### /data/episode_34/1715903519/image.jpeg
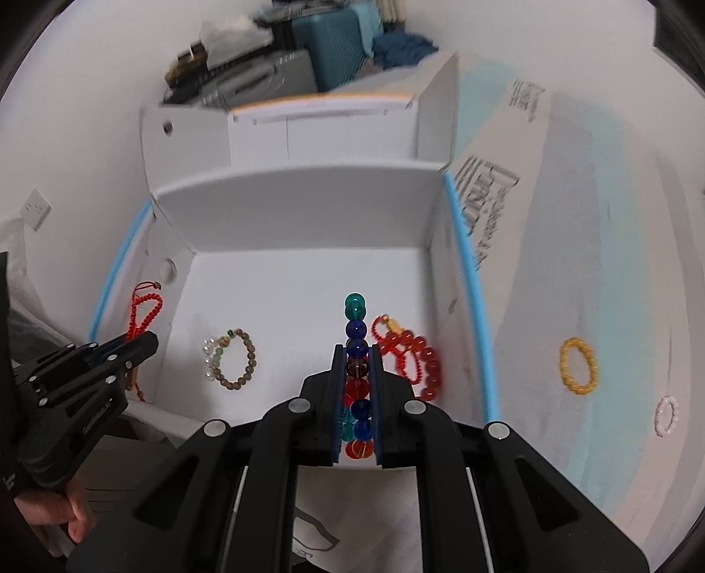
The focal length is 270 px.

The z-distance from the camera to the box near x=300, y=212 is 0.280m.
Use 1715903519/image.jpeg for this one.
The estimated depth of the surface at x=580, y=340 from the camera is 0.239m.
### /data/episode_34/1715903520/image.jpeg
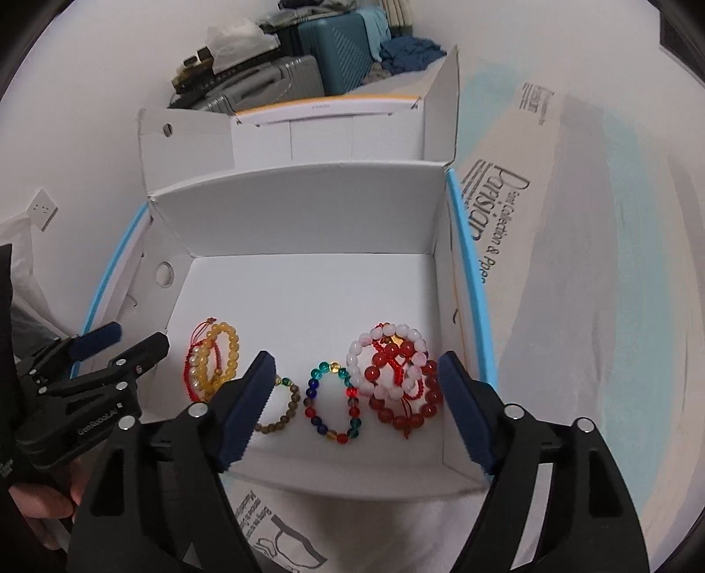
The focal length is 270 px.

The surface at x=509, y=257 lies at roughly 0.290m from the camera.
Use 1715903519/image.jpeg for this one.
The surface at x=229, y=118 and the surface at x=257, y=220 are 0.287m apart.
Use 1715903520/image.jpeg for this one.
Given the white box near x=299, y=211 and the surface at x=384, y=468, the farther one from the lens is the white box near x=299, y=211.
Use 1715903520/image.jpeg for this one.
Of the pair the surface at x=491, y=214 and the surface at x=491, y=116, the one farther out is the surface at x=491, y=116.
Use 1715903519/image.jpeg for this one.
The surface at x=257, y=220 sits 0.291m from the camera.
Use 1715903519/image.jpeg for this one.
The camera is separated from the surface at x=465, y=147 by 0.445m.
